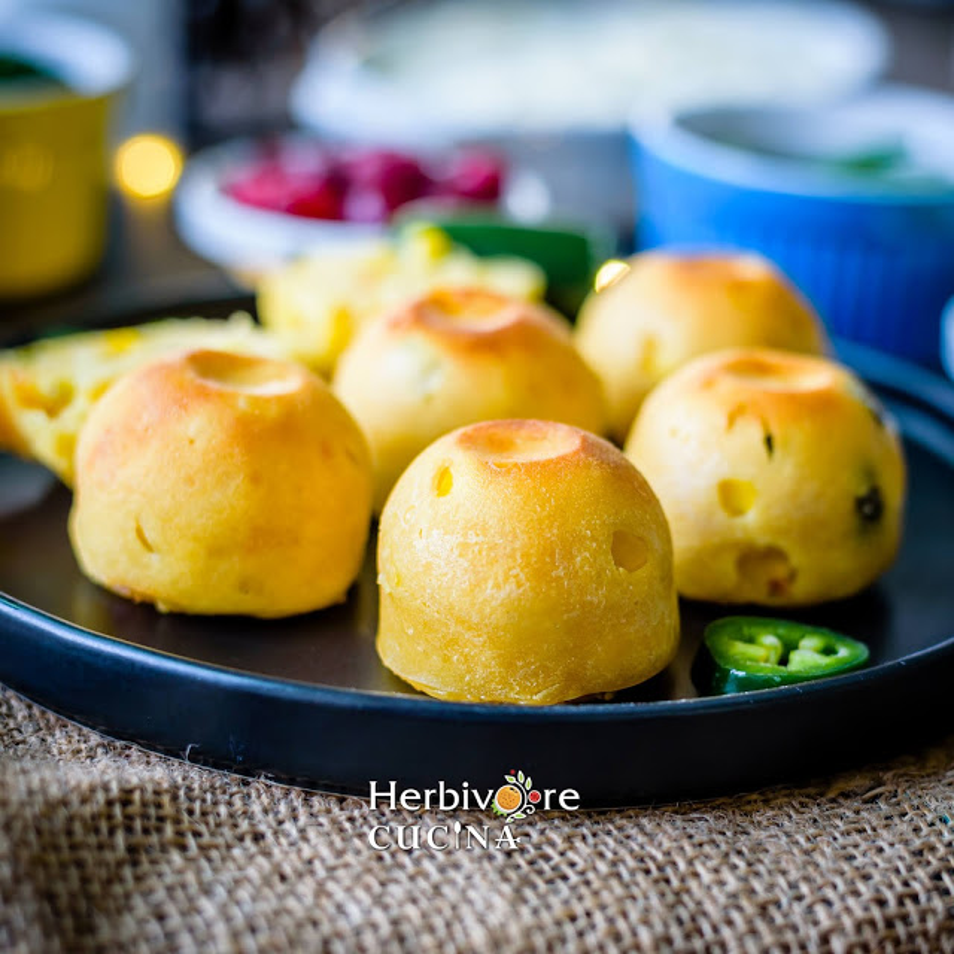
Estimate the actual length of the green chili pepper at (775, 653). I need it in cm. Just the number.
2.5
